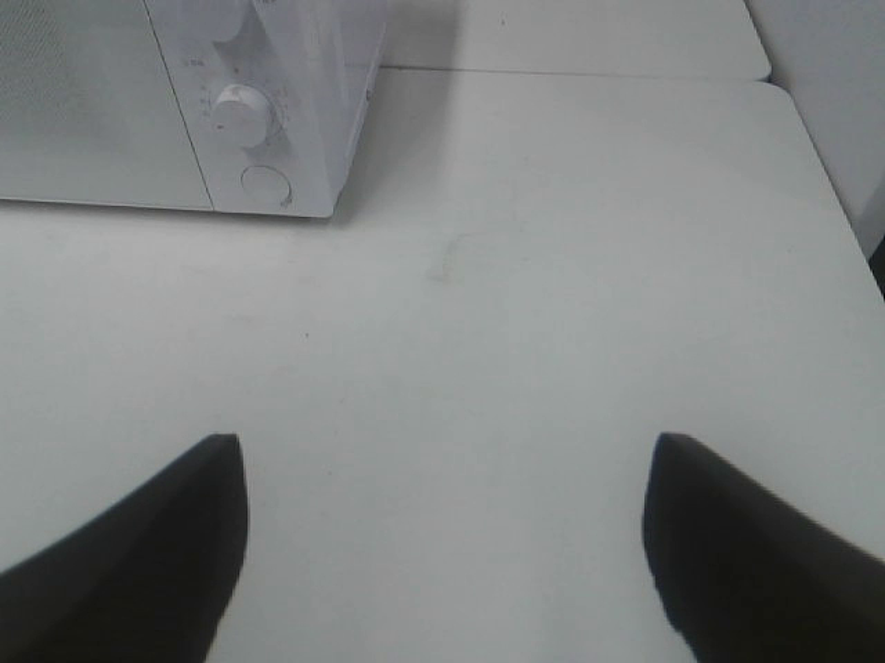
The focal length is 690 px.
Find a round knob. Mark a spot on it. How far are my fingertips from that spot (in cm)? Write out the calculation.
Where the fingertips would meet: pixel (444, 484), depth ≈ 12.0 cm
Round knob: pixel (244, 118), depth ≈ 44.4 cm
Forward = object depth − fingertip depth = 44.4 − 12.0 = 32.4 cm
Right of the fingertips ≈ -12.7 cm
Down from the fingertips ≈ -15.1 cm
Distance = √(forward² + right² + down²) = √(32.4² + (-12.7)² + (-15.1)²) = 37.9 cm
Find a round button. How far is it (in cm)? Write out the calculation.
Pixel: (266, 185)
Edge pixels: (242, 186), (289, 186)
Size in pixels = 289 − 242 = 47 px
Physical size ≈ 3.5 cm
Depth = focal length × physical size / size in pixels = 690 × 3.5 / 47 = 51.4 cm
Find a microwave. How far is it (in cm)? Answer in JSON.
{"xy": [176, 104], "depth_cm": 46.1}
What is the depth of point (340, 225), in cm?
54.6
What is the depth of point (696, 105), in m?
0.659
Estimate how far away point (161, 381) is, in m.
0.447
